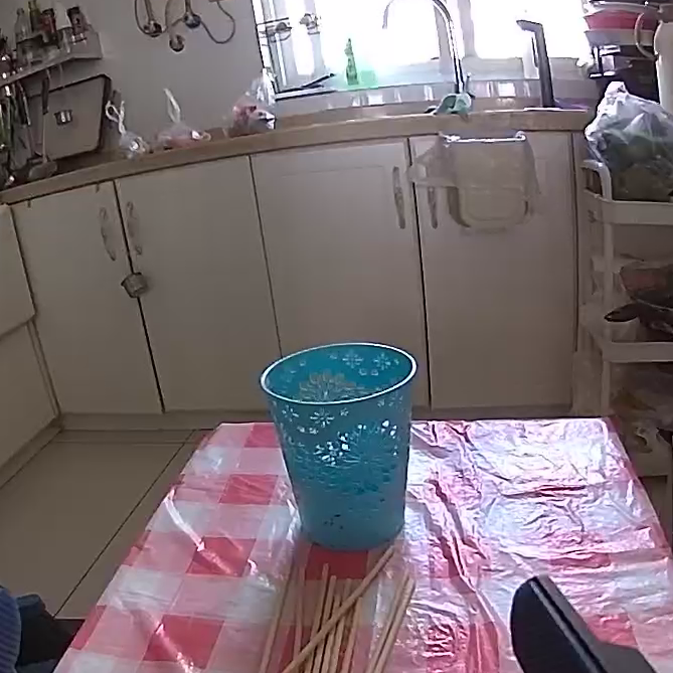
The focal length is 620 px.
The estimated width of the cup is 11.2 centimetres.
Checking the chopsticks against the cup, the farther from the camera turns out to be the cup.
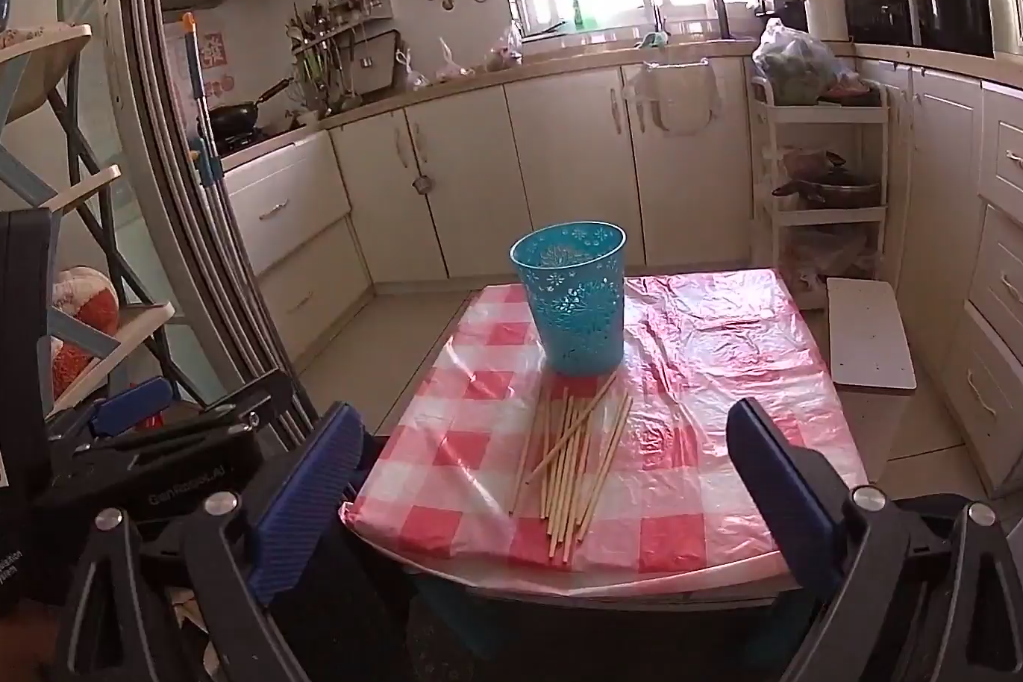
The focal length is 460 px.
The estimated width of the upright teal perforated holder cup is 11.3 centimetres.
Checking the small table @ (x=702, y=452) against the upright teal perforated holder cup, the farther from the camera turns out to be the upright teal perforated holder cup.
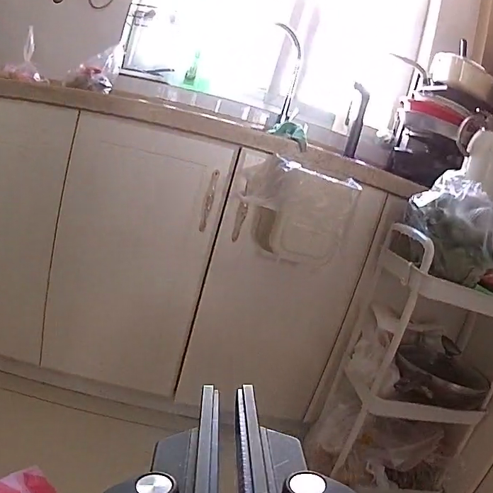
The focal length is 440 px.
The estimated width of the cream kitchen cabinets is 37.3 centimetres.
